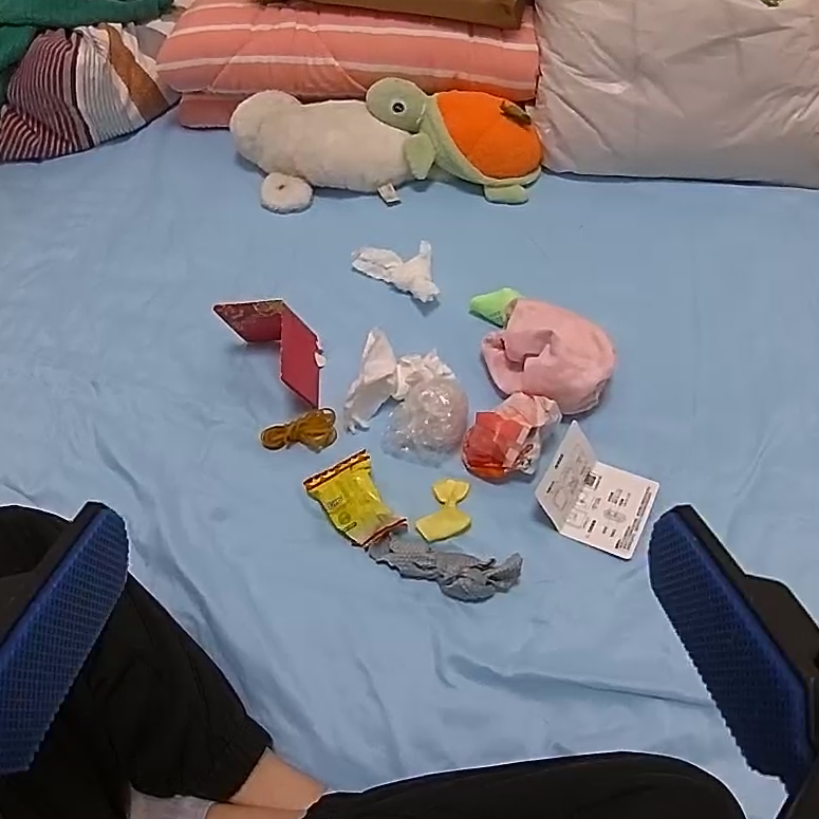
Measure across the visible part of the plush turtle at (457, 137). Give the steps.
Physical size ≈ 24.1 cm
Opposite edges: (370, 110), (541, 163)
Size in pixels = √((541 − 370)² + (163 − 110)²) = 179 px
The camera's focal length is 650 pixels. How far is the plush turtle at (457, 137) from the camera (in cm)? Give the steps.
Distance = focal length × physical size ÷ size in pixels = 650 × 24.1 ÷ 179 = 87.5 cm
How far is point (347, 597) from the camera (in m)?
0.521
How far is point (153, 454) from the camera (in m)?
0.625
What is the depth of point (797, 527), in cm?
51.0
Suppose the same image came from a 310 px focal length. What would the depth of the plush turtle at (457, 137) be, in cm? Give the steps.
Distance = focal length × physical size ÷ size in pixels = 310 × 24.1 ÷ 179 = 41.7 cm
